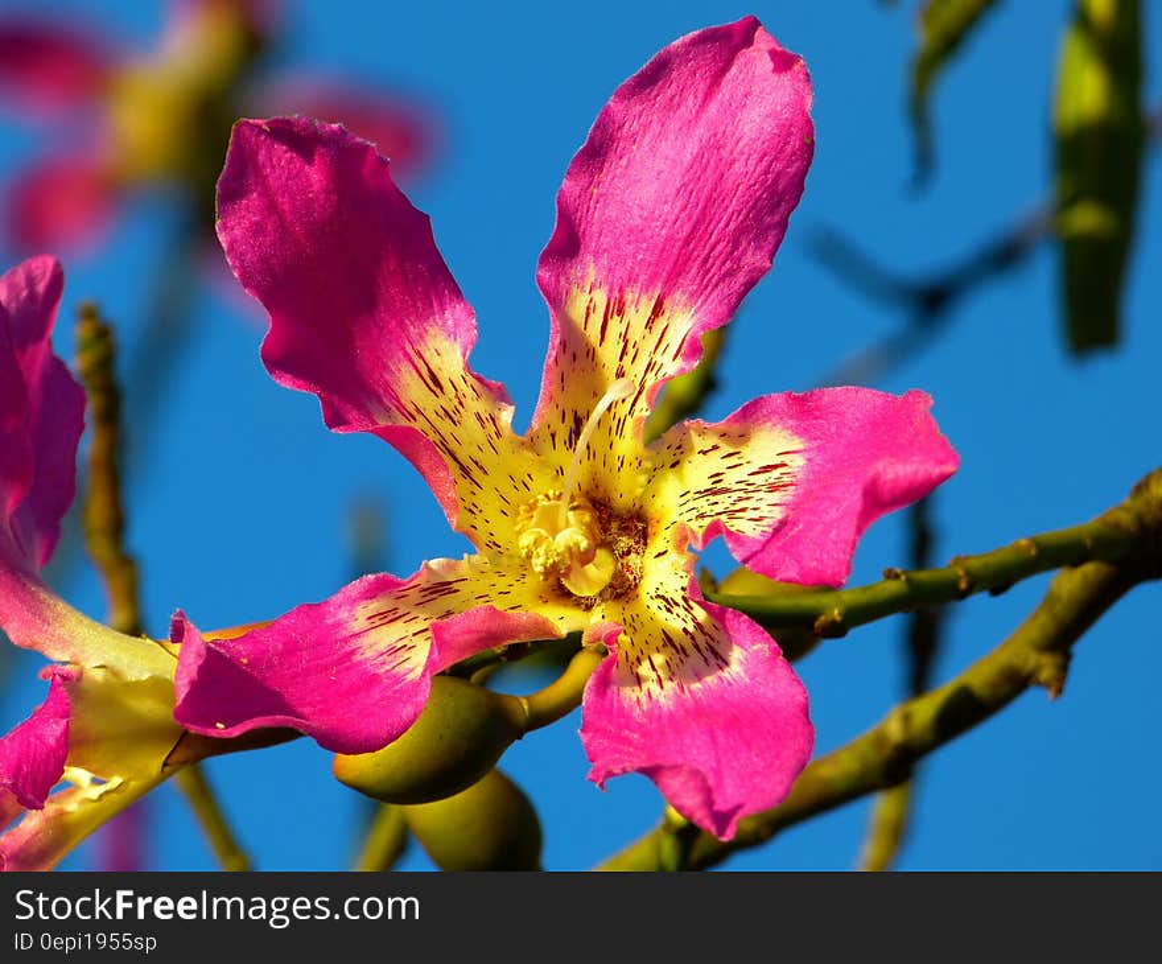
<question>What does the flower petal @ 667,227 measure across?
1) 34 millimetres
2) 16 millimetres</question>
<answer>1</answer>
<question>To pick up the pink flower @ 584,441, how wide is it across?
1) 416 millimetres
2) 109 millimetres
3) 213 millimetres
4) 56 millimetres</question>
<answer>2</answer>
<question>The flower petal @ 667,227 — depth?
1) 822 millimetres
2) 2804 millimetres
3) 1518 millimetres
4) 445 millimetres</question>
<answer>4</answer>
